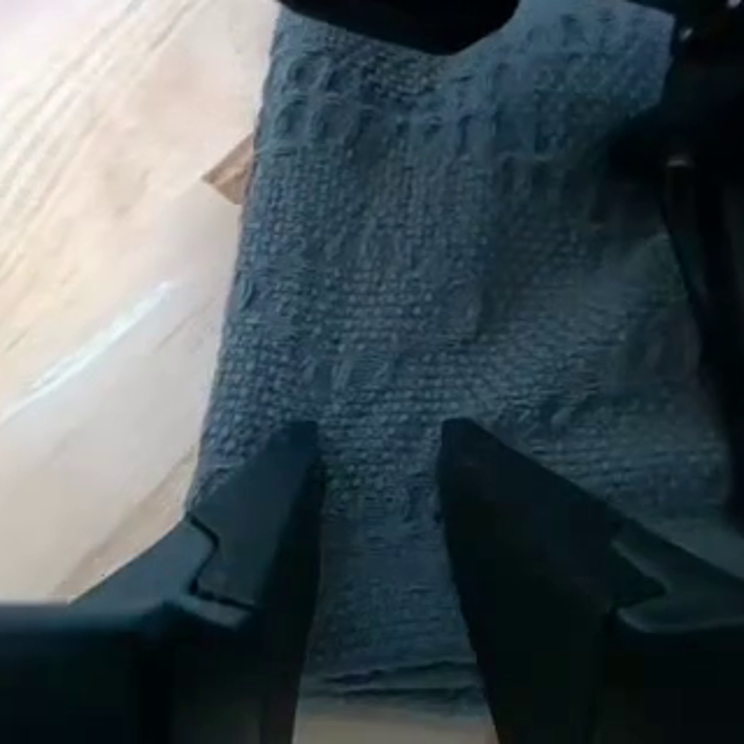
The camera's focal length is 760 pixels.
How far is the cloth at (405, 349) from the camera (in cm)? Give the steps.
Actual size ≈ 7.1 cm
Opposite edges: (216, 374), (687, 314)
Size in pixels = √((687 − 216)² + (374 − 314)²) = 475 px
Distance = focal length × actual size ÷ size in pixels = 760 × 7.1 ÷ 475 = 11.4 cm
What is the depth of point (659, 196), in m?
0.12
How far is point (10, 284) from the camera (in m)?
0.12
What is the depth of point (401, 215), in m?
0.12
